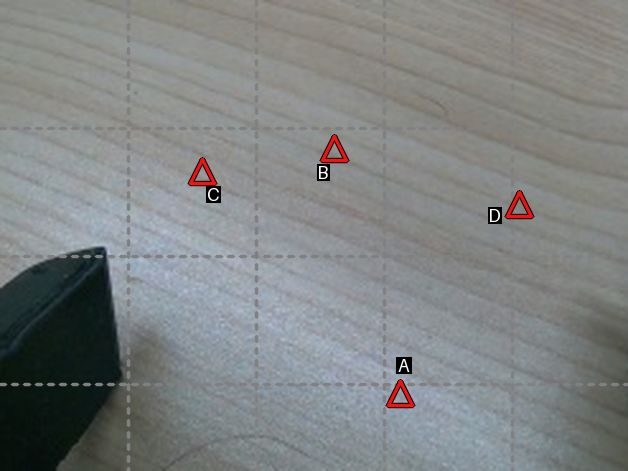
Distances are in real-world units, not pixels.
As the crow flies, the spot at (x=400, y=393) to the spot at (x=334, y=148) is two inches.
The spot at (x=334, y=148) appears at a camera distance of five inches.
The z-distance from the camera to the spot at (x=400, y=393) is four inches.
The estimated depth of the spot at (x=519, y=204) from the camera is four inches.
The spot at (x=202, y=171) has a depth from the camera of five inches.
